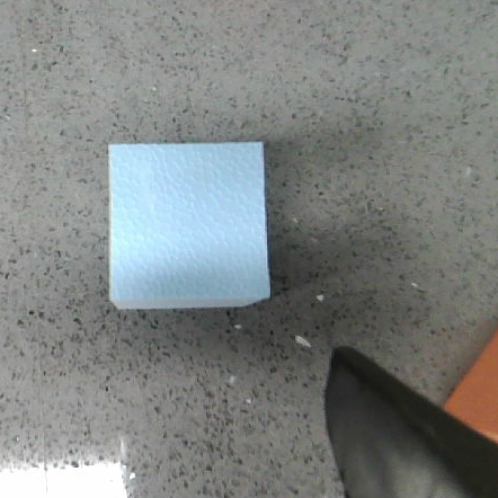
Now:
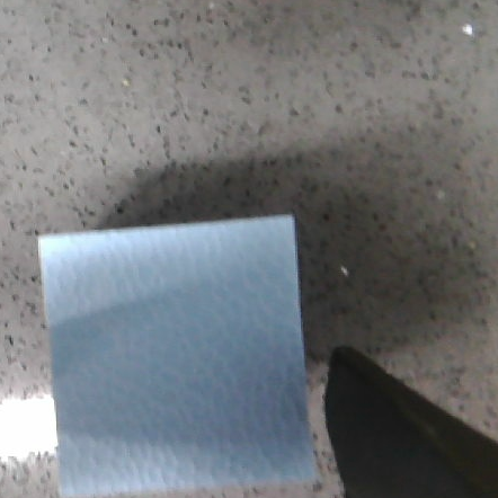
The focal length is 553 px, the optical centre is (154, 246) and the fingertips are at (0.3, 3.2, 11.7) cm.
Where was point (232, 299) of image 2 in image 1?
[223, 188]
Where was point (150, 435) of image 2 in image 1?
[169, 265]
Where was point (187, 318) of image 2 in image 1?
[195, 198]
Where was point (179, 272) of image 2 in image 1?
[193, 170]
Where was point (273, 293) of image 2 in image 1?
[247, 186]
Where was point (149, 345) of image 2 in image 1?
[171, 212]
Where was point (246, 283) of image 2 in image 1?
[231, 179]
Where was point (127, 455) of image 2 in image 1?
[154, 276]
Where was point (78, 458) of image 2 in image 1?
[123, 277]
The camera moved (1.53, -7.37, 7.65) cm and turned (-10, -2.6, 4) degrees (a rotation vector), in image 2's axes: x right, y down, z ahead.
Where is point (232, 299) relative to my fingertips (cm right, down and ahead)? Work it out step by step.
Same point in image 1: (223, 188)
Lens distortion: small
Without the rotation = (223, 188) rotated by (10, 2.6, -4) degrees = (244, 81)
Disparity in y = 81 - 299 = -218 px
Pixels from centre = 81 - 246 = -165 px
Depth = (focal length * move down - pixels from centre * move ahead) / disparity = (553 * (-7.37) - (-165) * 7.65) / (-218) = (-4075.61 - (-1262.25)) / (-218) = -2813.36 / (-218) = 12.9 cm
Right of the camera = (x - centre x) * depth / focal length = (232 - 154) * 12.9 / 553 = 1.8 cm
Down from the camera = (y - centre y) * depth / focal length = (299 - 246) * 12.9 / 553 = 1.2 cm
Offset = (right, down, depth) - fingertips = (1.8, 1.2, 12.9) - (0.3, 3.2, 11.7) = (1.5, -2.0, 1.2) cm
Would closing now pinch that exact spot? no
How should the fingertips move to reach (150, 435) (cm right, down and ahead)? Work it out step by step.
Same point in image 1: (169, 265)
Lens distortion: small
Without the rotation = (169, 265) rotated by (10, 2.6, -4) degrees = (192, 166)
Disparity in y = 166 - 435 = -269 px
Pixels from centre = 166 - 246 = -80 px
Depth = (focal length * move down - pixels from centre * move ahead) / disparity = (553 * (-7.37) - (-80) * 7.65) / (-269) = (-4075.61 - (-612)) / (-269) = -3463.61 / (-269) = 12.9 cm
Right of the camera = (x - centre x) * depth / focal length = (150 - 154) * 12.9 / 553 = -0.1 cm
Down from the camera = (y - centre y) * depth / focal length = (435 - 246) * 12.9 / 553 = 4.4 cm
Offset = (right, down, depth) - fingertips = (-0.1, 4.4, 12.9) - (0.3, 3.2, 11.7) = (-0.4, 1.2, 1.2) cm
Would closing now pinch that exact spot? maybe
